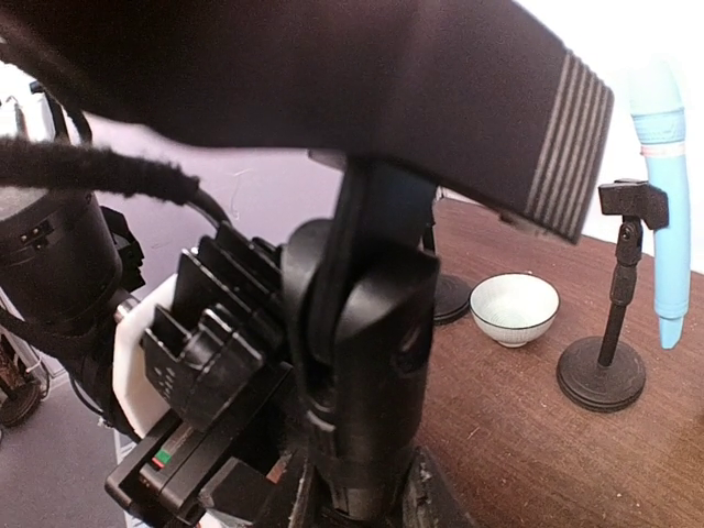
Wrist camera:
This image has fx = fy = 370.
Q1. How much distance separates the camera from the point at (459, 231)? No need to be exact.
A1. about 74 centimeters

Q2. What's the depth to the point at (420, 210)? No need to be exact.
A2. about 5 centimeters

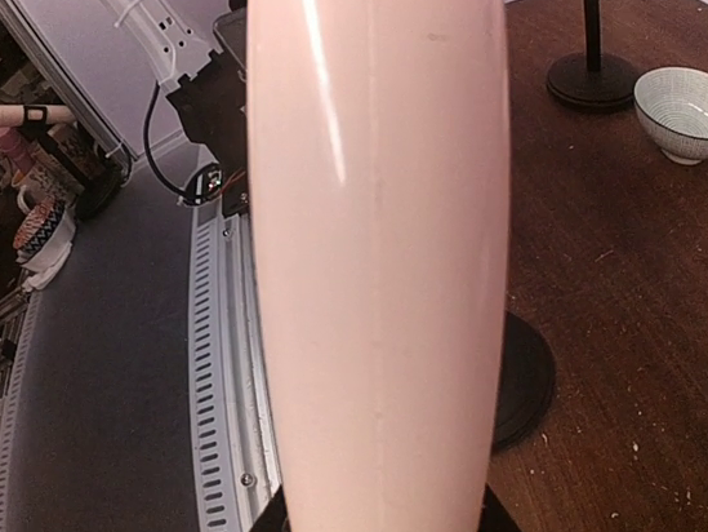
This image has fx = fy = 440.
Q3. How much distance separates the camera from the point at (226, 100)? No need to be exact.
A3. about 46 centimeters

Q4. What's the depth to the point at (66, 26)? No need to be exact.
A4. about 52 centimeters

